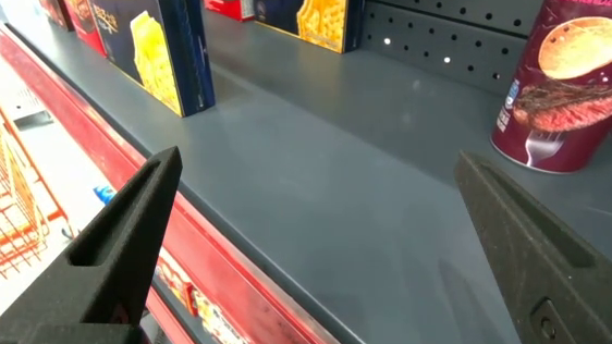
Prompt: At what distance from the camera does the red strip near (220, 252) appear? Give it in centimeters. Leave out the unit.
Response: 21.3

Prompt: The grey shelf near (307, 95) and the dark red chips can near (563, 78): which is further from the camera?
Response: grey shelf

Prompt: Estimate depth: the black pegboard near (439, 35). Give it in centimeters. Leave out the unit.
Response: 38.9

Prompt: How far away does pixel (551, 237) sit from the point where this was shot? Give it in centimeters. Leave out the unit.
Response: 9.3

